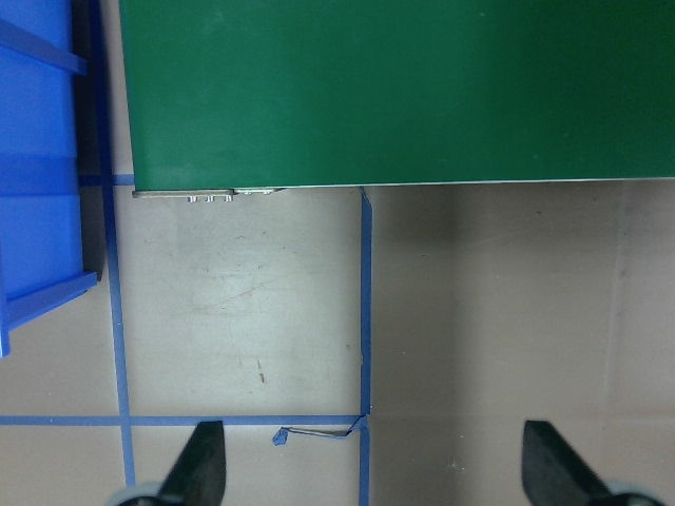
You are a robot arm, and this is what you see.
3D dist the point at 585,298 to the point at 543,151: 0.17 metres.
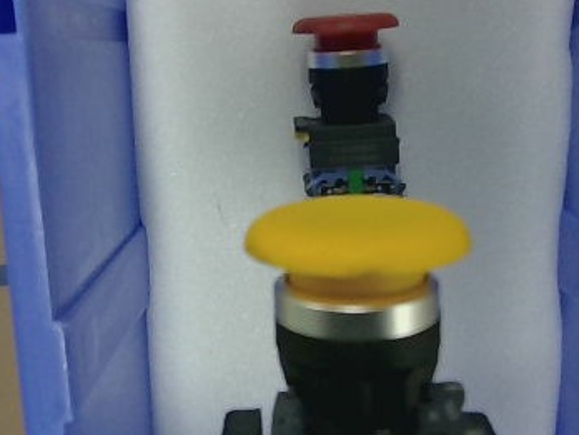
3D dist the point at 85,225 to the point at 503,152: 0.17 metres.
